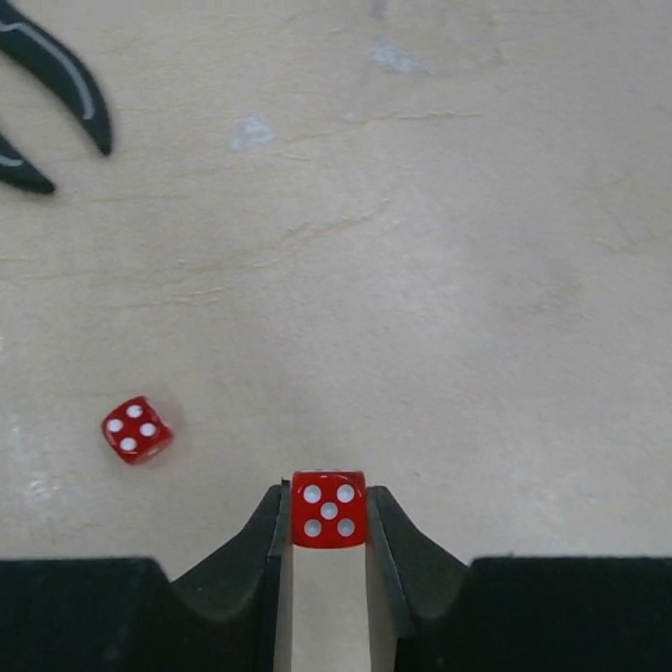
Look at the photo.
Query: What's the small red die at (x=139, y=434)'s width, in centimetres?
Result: I'd put it at 1.7 cm.
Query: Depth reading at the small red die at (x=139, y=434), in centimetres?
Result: That's 19.5 cm.
